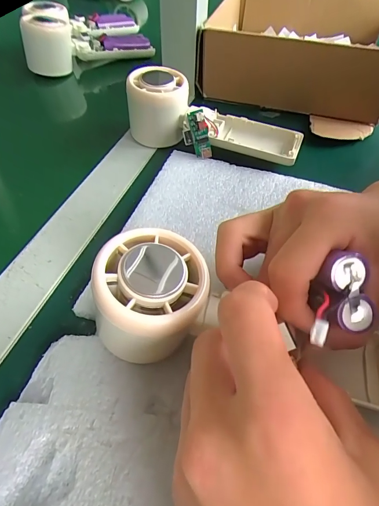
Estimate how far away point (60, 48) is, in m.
0.414
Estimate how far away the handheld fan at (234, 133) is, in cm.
30.5
